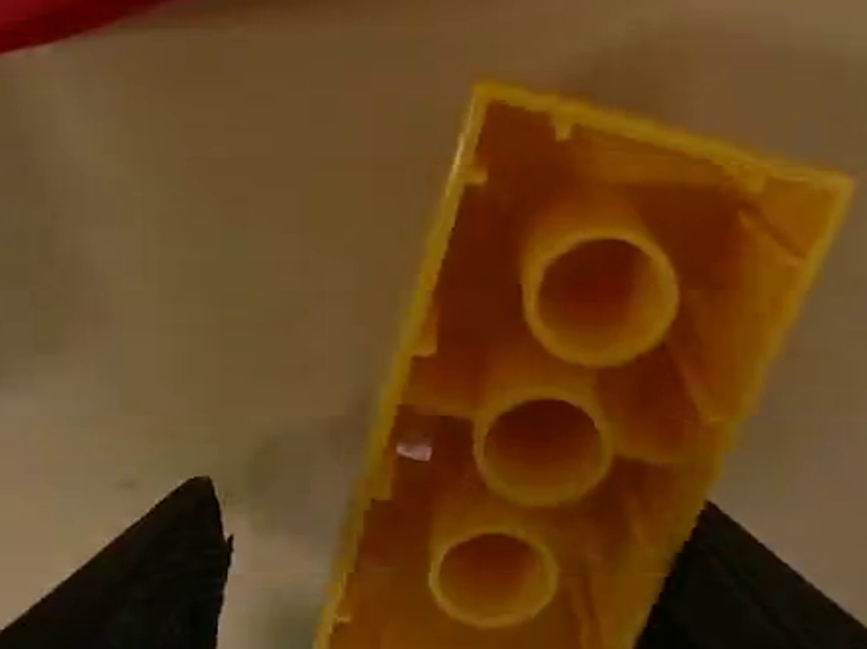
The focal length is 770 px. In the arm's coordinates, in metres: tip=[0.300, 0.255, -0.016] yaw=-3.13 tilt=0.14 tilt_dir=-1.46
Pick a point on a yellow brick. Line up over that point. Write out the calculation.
Yellow brick: at (546, 453)
Going straight down, the gripper lands at: (426, 512)
Gap right in the picture ≈ 0.012 m
Gap up in the picture ≈ 0.016 m
Picture right, in the arm's axes = (cos(yaw), sin(yaw)) = (cos(-3.13), sin(-3.13)) = (-1.000, -0.012)
Picture up, in the arm's axes = (-sin(yaw), cos(yaw)) = (0.012, -1.000)
Move = gap right × picture right + gap up × picture up = 0.012 × (-1.000, -0.012) + 0.016 × (0.012, -1.000) = (-0.012, -0.016) m
Target = tip + move = (0.300, 0.255) + (-0.012, -0.016) = (0.288, 0.239) m
Distance to move = √((-0.012)² + (-0.016)²) = 0.02000 m
Already lined up (within 0.02 m)? 0.02000 ≥ 0.02, so no
